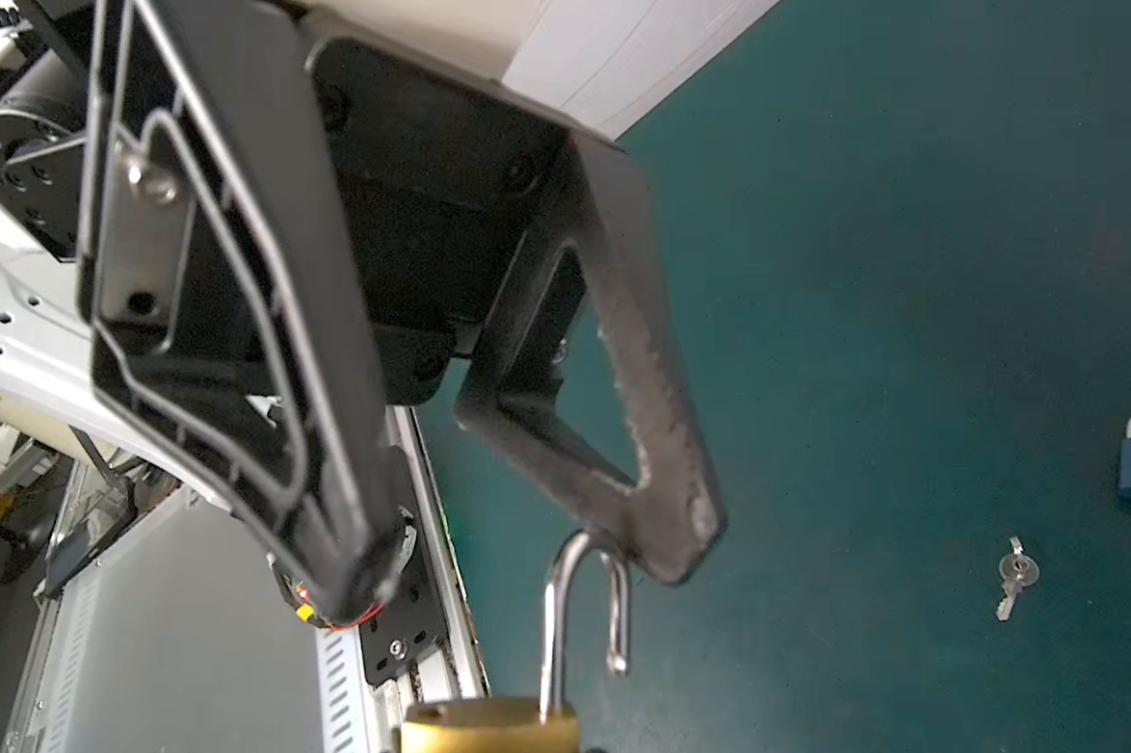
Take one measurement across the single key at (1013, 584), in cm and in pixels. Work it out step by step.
Real size: about 3.2 cm
Endpoints: (1000, 620), (1026, 553)
Size in the image = sqrt((1026 - 1000)^2 + (620 - 553)^2) = 72 px
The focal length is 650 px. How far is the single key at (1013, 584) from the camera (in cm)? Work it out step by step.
Distance from the camera = focal length * real size / size in the image = 650 * 3.2 / 72 = 28.9 cm
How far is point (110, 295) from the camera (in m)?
0.107
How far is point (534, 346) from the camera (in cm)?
14.3
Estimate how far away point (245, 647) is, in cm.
57.5
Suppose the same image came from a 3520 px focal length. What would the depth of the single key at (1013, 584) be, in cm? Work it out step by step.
Distance from the camera = focal length * real size / size in the image = 3520 * 3.2 / 72 = 156.4 cm
